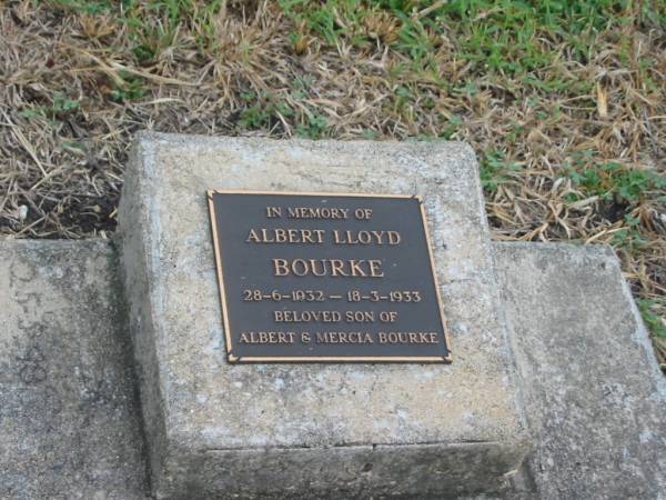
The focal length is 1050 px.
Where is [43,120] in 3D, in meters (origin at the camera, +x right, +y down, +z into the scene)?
(-0.90, -0.40, 3.29)

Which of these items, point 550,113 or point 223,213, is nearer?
point 223,213

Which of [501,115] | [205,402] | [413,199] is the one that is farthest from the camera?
[501,115]

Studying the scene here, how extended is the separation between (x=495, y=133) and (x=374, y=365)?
142 centimetres

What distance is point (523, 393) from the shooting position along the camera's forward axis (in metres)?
2.79

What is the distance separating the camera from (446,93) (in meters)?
3.77

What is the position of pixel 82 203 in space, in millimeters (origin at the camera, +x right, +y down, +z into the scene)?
(-752, -138, 3158)

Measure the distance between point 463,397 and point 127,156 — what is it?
4.53ft

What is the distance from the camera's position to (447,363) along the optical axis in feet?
8.55

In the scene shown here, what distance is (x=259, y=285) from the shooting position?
8.46 feet

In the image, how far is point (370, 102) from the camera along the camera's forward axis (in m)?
3.66

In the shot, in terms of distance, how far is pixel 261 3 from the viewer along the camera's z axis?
12.3 feet

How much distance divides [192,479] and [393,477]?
480mm

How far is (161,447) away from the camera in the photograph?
7.86 ft

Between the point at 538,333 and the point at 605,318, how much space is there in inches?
9.3

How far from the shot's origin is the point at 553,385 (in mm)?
2928

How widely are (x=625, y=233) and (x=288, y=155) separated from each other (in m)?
1.31

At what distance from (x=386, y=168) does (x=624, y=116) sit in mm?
1397

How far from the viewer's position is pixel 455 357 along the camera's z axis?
262 cm

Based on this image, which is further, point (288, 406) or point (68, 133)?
point (68, 133)

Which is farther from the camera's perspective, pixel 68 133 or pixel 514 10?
pixel 514 10

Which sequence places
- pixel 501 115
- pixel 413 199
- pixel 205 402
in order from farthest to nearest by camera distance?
pixel 501 115 > pixel 413 199 > pixel 205 402

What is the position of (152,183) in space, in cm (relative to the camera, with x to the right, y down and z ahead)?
(-45, -17, 265)
